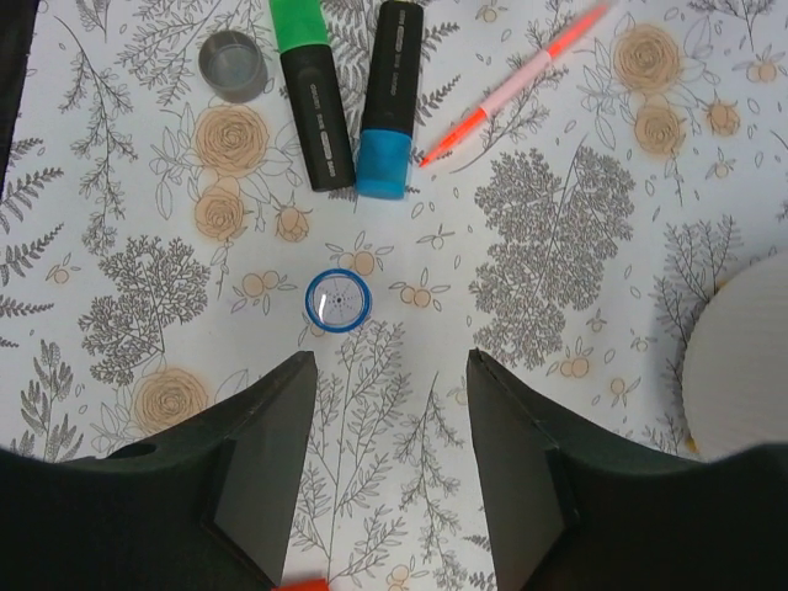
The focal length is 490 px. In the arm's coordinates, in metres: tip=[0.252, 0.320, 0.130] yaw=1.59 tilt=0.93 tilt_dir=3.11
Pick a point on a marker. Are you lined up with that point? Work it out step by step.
Marker: pixel (299, 25)
Where the gripper would land if lowered straight down: (379, 347)
Gap right in the image: about -0.042 m
Gap up in the image: about 0.167 m
Image right, in the arm's axes = (cos(yaw), sin(yaw)) = (cos(1.59), sin(1.59)) = (-0.019, 1.000)
Image up, in the arm's axes = (-sin(yaw), cos(yaw)) = (-1.000, -0.019)
Move = gap right * image right + gap up * image up = -0.042 * (-0.019, 1.000) + 0.167 * (-1.000, -0.019) = (-0.166, -0.045) m
New position = tip + move = (0.252, 0.320) + (-0.166, -0.045) = (0.086, 0.275) m
Length of the move = sqrt((-0.166)^2 + (-0.045)^2) = 0.172 m
Lined up (within 0.02 m)? 0.172 >= 0.02, so no
